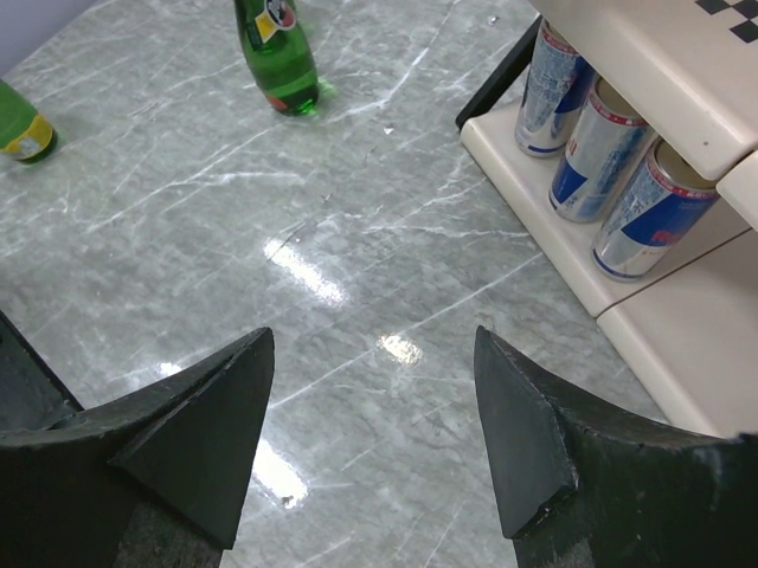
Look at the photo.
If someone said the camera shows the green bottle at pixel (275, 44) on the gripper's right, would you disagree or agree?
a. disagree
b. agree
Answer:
a
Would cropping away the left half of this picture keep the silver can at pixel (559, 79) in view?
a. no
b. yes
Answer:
b
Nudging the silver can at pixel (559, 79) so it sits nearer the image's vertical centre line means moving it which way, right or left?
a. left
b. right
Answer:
a
